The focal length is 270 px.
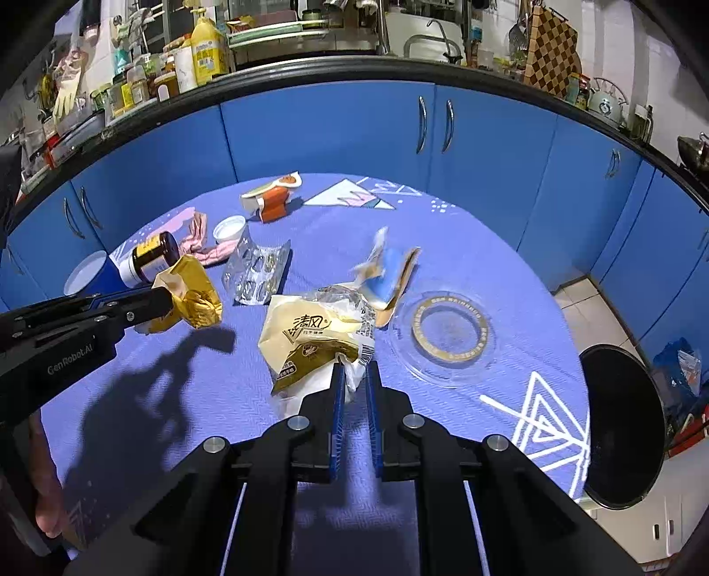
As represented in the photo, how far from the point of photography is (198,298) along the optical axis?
0.157 metres

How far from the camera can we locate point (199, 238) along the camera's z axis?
0.243 metres

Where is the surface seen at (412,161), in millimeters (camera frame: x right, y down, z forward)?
(114, -273, 473)

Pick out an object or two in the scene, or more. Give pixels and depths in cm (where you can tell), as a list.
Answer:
- yellow wrapper (189, 293): 15.4 cm
- snack bag (310, 337): 13.2 cm
- tabletop (442, 247): 25.9 cm
- clear lid (446, 331)
- pill sheet (258, 271): 23.1 cm
- black bin (620, 425)

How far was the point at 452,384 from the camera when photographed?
164mm

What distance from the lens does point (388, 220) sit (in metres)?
0.290

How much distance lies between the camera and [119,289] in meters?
0.209

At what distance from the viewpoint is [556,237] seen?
0.740 metres

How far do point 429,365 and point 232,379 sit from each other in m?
0.135

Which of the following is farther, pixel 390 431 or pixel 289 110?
pixel 289 110

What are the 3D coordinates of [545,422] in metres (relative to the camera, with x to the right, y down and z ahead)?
(0.129, 0.081, 0.138)

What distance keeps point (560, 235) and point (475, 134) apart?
566 millimetres

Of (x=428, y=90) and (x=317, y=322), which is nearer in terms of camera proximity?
(x=317, y=322)

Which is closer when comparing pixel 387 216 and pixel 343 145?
pixel 387 216

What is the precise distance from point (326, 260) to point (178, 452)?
0.658ft

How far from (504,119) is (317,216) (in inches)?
19.11

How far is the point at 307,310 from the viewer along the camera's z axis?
0.152 meters

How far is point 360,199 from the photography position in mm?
326
